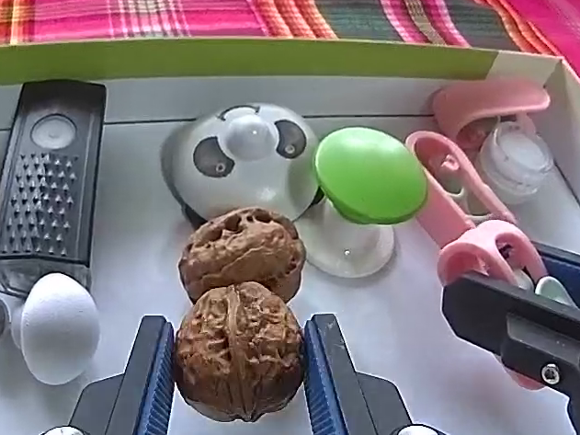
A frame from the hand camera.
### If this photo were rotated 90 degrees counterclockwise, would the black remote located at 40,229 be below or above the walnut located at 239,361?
Below

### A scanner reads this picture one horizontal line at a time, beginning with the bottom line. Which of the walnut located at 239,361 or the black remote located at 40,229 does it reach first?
The walnut

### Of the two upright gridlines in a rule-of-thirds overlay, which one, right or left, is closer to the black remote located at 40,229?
Left

